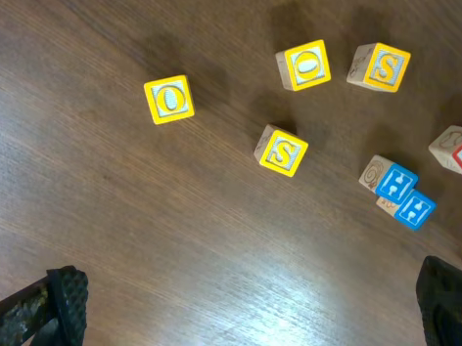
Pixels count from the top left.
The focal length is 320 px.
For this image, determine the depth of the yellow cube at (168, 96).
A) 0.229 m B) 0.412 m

A)

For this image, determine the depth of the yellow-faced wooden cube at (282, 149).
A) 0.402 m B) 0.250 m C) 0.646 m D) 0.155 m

B)

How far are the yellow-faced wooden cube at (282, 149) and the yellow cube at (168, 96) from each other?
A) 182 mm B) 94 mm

B)

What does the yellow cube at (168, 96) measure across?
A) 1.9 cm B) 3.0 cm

B)

